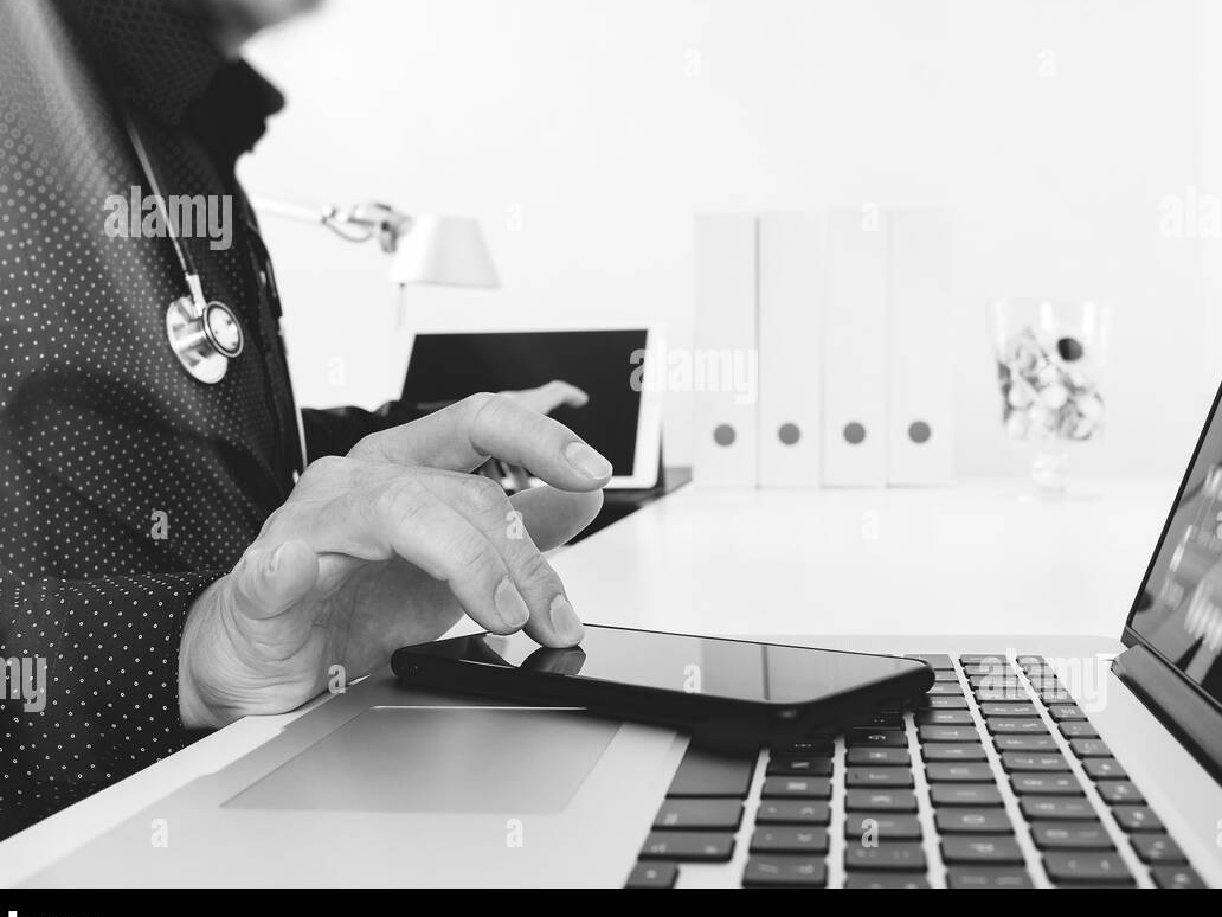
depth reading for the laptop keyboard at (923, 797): 13 in
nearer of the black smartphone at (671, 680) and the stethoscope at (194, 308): the black smartphone
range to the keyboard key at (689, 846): 12 in
